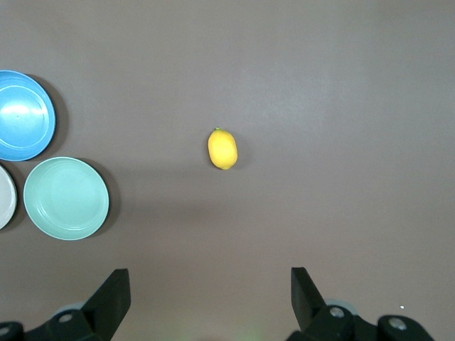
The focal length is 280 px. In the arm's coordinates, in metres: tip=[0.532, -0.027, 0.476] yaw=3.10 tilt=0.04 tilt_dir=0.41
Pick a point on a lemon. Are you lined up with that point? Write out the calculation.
Lemon: at (222, 142)
Spot straight below the gripper: (230, 169)
Error right in the image ≈ -0.016 m
Error up in the image ≈ 0.063 m
Image right, in the arm's axes = (cos(yaw), sin(yaw)) = (cos(3.10), sin(3.10)) = (-0.999, 0.042)
Image up, in the arm's axes = (-sin(yaw), cos(yaw)) = (-0.042, -0.999)
Move = error right × image right + error up × image up = -0.016 × (-0.999, 0.042) + 0.063 × (-0.042, -0.999) = (0.013, -0.064) m
New position = tip + move = (0.532, -0.027) + (0.013, -0.064) = (0.545, -0.091) m
Distance to move = √(0.013² + (-0.064)²) = 0.065 m
Lined up (within 0.02 m)? 0.065 ≥ 0.02, so no
